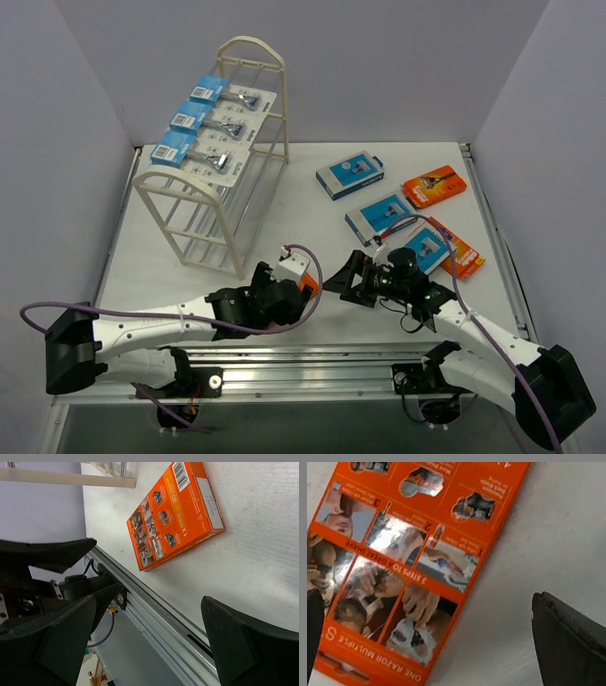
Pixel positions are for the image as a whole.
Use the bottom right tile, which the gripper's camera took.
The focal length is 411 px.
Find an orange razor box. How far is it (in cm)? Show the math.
Location: (419, 516)
Opposite edges: (324, 491), (483, 565)
Size in the image = sqrt((483 - 324)**2 + (565 - 491)**2) = 175 px
Actual size ~ 9.8 cm
Depth = focal length * actual size / size in the image = 411 * 9.8 / 175 = 23.0 cm
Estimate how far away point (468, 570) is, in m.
0.22
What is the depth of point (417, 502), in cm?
22.5
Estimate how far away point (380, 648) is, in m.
0.23
